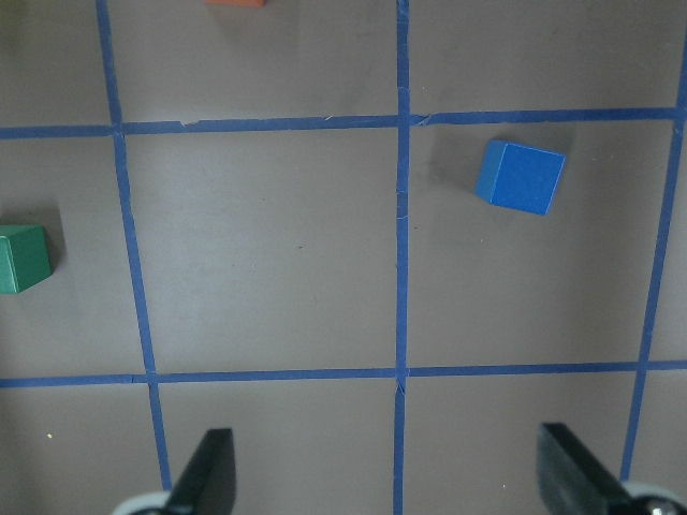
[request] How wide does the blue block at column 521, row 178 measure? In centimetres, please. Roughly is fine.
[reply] The blue block at column 521, row 178: about 6 centimetres.
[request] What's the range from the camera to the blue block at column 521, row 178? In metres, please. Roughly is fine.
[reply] I'd estimate 0.39 metres.
